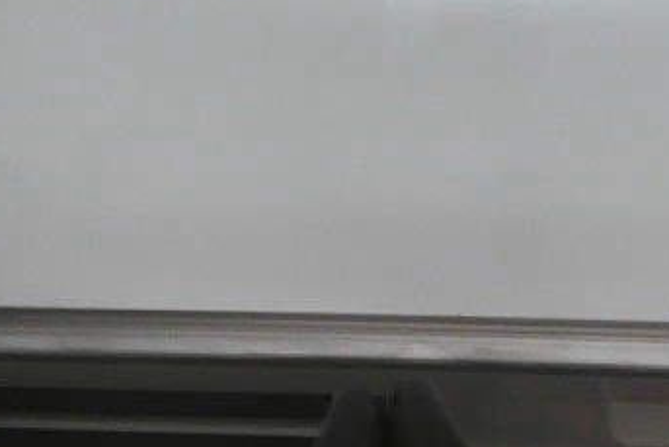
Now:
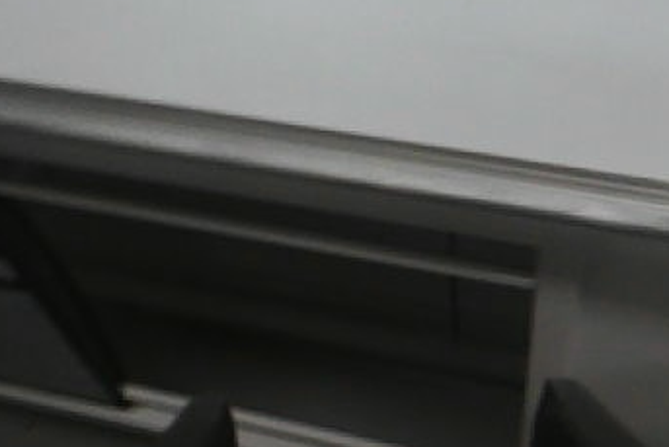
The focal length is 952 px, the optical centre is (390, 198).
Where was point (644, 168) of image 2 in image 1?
[452, 308]
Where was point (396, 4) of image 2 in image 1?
[221, 193]
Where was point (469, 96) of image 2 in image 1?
[294, 265]
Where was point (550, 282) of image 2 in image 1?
hidden
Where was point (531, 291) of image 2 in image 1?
hidden
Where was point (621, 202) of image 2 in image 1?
[438, 340]
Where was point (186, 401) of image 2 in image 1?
out of view
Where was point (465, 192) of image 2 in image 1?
[302, 350]
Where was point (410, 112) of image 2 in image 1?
[245, 285]
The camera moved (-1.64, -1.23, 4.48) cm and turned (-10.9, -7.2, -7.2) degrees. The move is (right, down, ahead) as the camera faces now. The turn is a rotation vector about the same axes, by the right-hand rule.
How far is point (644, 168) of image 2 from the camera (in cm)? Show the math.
Same point in image 1: (452, 308)
Lens distortion: small
Without the rotation = (452, 308) rotated by (10.9, 7.2, 7.2) degrees = (570, 141)
Disparity in x = 570 − 644 = -74 px
Pixels from centre = 570 − 390 = 180 px
Depth = (focal length × move right − pixels from centre × move ahead) ÷ disparity = (952 × (-1.64) − 180 × 4.48) ÷ (-74) = (-1561.28 − 806.4) ÷ (-74) = -2367.68 ÷ (-74) = 32.0 cm
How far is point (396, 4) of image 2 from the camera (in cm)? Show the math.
Same point in image 1: (221, 193)
Lens distortion: small
Without the rotation = (221, 193) rotated by (10.9, 7.2, 7.2) degrees = (354, -3)
Disparity in x = 354 − 396 = -42 px
Pixels from centre = 354 − 390 = -36 px
Depth = (focal length × move right − pixels from centre × move ahead) ÷ disparity = (952 × (-1.64) − (-36) × 4.48) ÷ (-42) = (-1561.28 − (-161.28)) ÷ (-42) = -1400 ÷ (-42) = 33.3 cm
